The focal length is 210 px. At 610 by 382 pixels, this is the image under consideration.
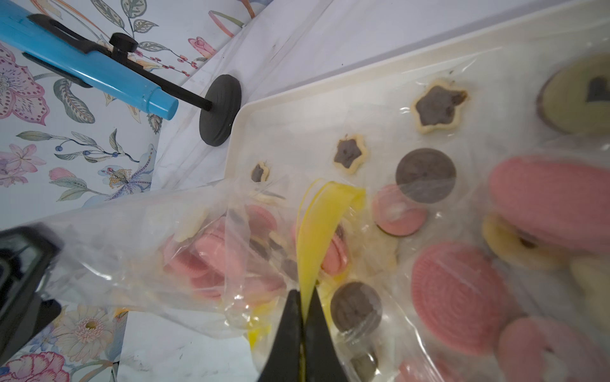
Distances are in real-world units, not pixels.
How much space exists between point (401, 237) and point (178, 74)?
65.5 centimetres

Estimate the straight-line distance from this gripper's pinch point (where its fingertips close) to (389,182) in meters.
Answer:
0.093

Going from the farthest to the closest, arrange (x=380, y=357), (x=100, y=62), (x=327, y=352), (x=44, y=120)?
1. (x=44, y=120)
2. (x=100, y=62)
3. (x=380, y=357)
4. (x=327, y=352)

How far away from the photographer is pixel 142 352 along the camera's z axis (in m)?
0.437

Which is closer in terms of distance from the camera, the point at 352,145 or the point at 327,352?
the point at 327,352

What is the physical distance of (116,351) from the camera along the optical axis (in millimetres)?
588

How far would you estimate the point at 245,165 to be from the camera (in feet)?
0.884

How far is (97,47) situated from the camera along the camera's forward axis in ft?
0.692

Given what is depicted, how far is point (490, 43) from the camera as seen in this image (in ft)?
0.375

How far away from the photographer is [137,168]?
62.8 cm

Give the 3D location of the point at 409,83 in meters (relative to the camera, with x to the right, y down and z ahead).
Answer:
(0.076, -0.063, 0.145)

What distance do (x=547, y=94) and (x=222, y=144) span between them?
1.101 feet

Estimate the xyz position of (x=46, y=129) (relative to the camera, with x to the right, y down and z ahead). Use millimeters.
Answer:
(-593, -116, 501)

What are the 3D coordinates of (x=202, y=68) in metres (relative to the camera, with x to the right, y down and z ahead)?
(-0.202, -0.227, 0.453)

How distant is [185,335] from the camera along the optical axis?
0.324 m

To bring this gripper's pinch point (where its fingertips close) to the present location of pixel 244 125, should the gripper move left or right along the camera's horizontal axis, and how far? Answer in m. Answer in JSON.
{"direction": "left", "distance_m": 0.071}

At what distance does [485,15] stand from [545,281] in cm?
13.9

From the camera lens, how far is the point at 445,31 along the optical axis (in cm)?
14.3

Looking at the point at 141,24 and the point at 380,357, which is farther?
the point at 141,24

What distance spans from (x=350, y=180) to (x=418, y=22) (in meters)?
0.118

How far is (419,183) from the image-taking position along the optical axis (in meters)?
0.126

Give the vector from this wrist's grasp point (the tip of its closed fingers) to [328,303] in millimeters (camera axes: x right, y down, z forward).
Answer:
(19, 21, 42)

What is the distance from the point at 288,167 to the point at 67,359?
75.9 cm

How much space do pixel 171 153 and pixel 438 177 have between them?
547mm

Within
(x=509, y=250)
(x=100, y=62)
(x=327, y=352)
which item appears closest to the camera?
(x=327, y=352)

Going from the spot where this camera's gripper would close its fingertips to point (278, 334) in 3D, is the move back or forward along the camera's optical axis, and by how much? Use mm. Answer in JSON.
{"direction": "back", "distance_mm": 25}

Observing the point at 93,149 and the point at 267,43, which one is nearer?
the point at 267,43
